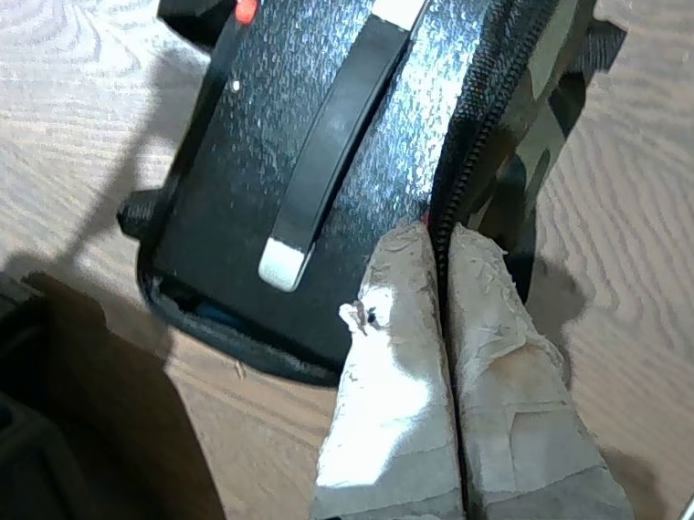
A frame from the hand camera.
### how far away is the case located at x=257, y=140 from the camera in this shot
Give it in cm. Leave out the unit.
34.6

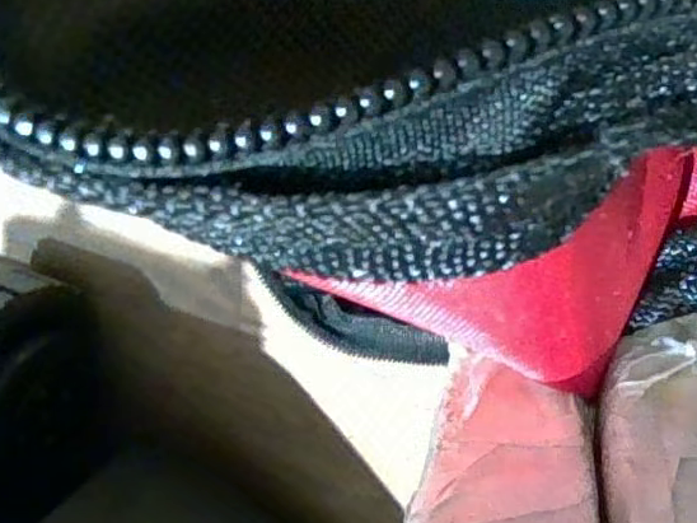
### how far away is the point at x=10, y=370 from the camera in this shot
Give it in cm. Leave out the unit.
47.0

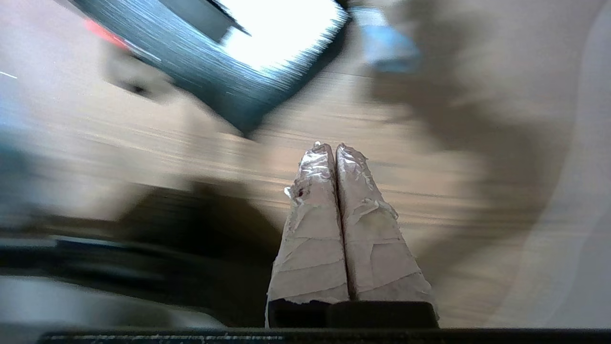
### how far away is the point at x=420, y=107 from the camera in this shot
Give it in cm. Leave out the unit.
46.9

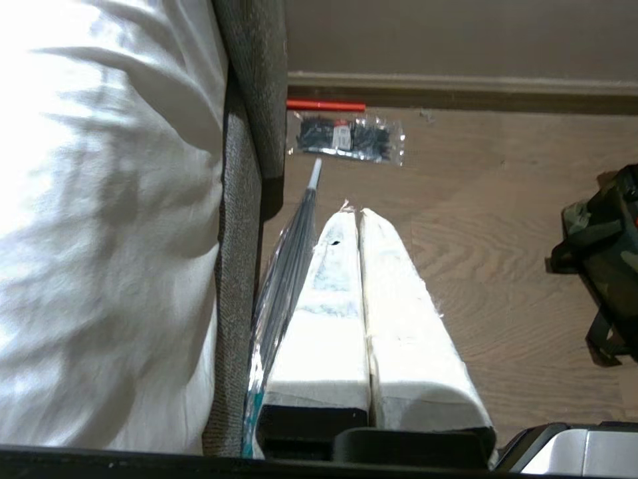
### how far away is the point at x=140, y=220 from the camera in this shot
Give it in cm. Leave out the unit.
24.8

